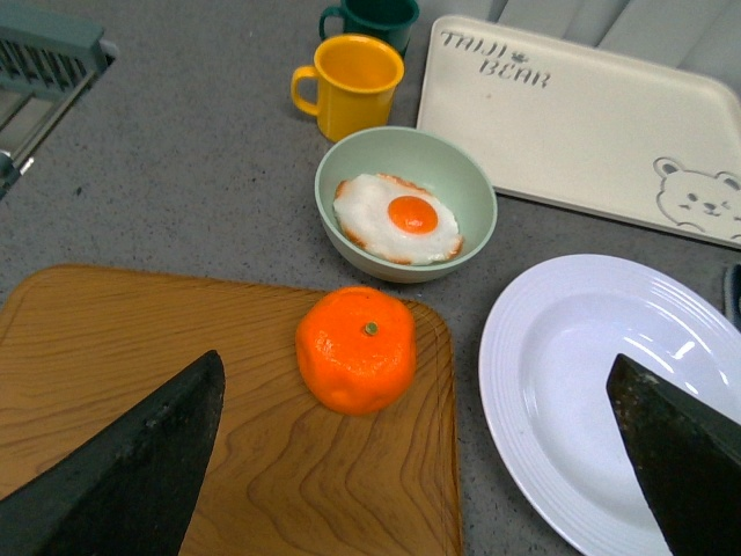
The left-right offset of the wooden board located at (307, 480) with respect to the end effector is 0.05 m to the left.
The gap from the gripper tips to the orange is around 0.15 m.
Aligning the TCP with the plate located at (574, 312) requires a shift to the right.
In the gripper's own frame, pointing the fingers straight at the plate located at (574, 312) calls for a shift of 0.15 m to the right and 0.13 m down.
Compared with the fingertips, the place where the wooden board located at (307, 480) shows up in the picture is lower.
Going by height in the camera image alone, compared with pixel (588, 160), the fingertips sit lower.
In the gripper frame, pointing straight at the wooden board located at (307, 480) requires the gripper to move down.
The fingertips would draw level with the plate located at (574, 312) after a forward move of 0.21 m.
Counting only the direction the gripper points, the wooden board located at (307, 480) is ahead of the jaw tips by 0.10 m.
